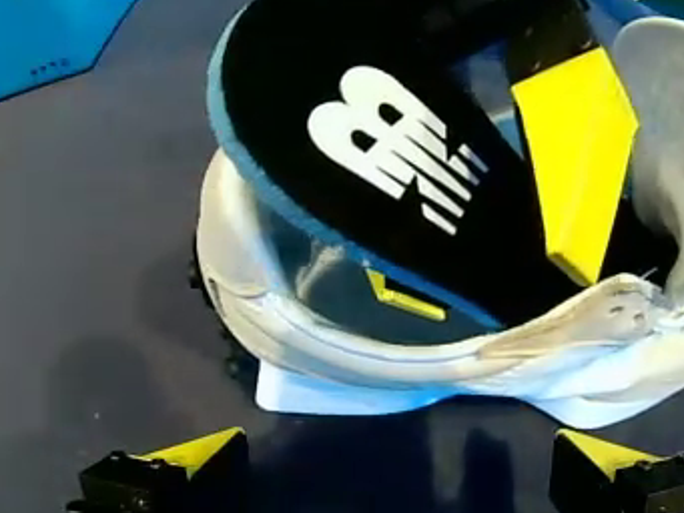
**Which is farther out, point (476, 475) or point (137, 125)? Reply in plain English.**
Farther: point (137, 125)

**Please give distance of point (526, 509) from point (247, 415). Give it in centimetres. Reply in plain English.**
14.0 centimeters

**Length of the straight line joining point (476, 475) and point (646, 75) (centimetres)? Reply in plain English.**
About 17.7 centimeters, straight-line.

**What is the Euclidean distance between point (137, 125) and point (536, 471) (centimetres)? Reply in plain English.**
Looks like 33.5 centimeters.

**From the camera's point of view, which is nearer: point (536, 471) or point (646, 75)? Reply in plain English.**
It looks like point (646, 75) is nearer.

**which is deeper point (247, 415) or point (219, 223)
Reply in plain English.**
I'd go with point (247, 415).

